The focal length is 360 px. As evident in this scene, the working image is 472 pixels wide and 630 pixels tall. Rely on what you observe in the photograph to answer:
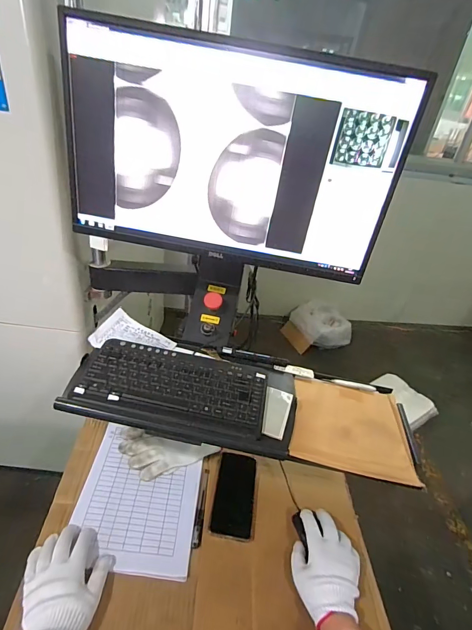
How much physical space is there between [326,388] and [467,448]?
1636mm

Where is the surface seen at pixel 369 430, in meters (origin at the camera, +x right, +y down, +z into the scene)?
(0.233, 0.203, 0.618)

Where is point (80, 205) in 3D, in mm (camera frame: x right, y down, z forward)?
(-284, -198, 654)

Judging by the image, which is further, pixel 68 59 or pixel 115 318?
pixel 115 318

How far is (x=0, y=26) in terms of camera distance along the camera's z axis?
581 mm

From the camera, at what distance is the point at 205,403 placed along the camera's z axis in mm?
584

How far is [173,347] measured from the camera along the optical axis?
72.1cm

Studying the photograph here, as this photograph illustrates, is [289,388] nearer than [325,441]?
No

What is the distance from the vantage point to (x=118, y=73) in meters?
0.559

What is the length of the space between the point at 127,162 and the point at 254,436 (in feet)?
1.644

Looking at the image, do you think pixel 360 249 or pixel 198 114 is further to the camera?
pixel 360 249

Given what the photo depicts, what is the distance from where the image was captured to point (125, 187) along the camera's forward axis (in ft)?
2.091

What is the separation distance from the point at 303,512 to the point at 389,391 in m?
0.285

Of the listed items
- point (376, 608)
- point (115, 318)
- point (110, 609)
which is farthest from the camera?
point (115, 318)

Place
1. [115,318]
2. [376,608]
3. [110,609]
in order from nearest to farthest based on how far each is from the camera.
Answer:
1. [110,609]
2. [376,608]
3. [115,318]

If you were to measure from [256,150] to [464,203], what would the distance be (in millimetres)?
2408

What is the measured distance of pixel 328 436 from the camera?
23.48 inches

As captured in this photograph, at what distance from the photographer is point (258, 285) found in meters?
2.192

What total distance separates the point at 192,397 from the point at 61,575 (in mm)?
317

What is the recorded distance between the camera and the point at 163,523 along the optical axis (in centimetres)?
60.2

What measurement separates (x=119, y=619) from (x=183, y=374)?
0.370 meters

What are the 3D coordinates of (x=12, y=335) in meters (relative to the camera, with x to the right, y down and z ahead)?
(-0.711, 0.067, 1.115)

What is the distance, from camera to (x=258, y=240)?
654 mm
